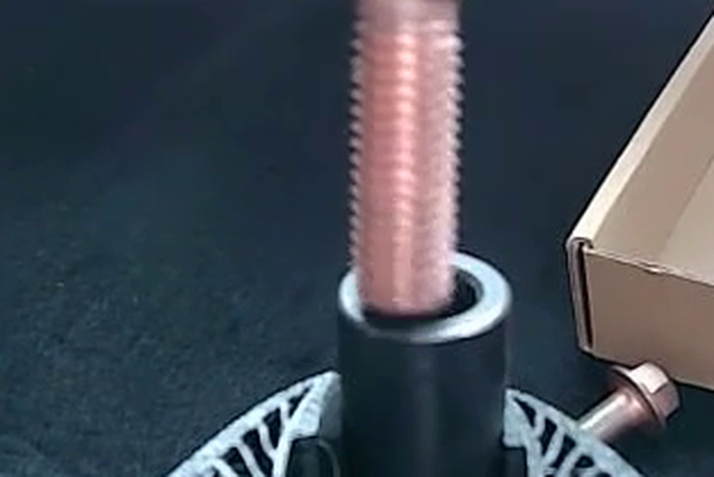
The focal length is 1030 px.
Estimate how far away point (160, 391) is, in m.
0.296
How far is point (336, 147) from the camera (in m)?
0.372
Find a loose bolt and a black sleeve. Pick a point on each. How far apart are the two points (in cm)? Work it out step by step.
Loose bolt: at (623, 395), depth ≈ 25.0 cm
Black sleeve: at (423, 469), depth ≈ 11.7 cm
Difference in the image plane ≈ 4.8 cm
Depth difference = 25.0 - 11.7 = 13.3 cm
Straight-line distance = sqrt(difference in the image plane^2 + depth difference^2) = sqrt(4.8^2 + 13.3^2) = 14.1 cm
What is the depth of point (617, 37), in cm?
40.0
